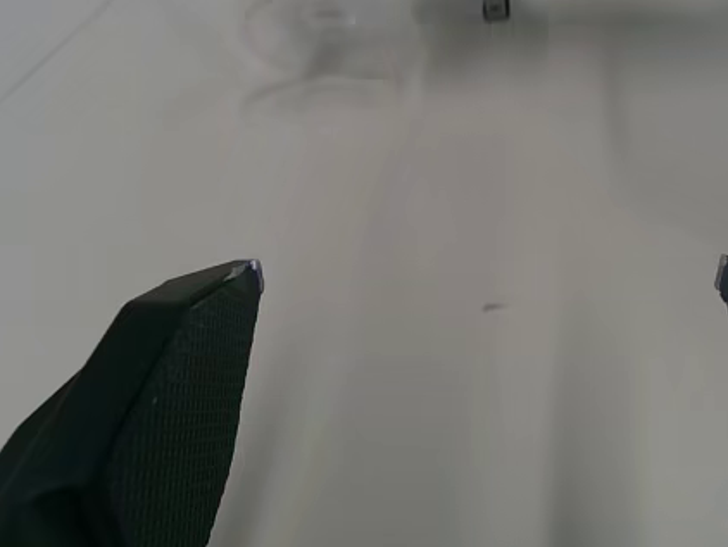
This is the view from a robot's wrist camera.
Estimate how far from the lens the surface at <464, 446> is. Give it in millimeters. 182 millimeters
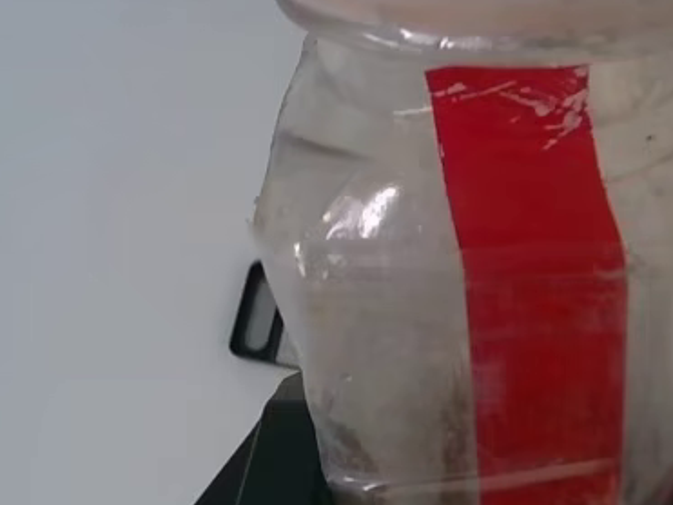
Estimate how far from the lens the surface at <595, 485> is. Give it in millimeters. 58 millimeters
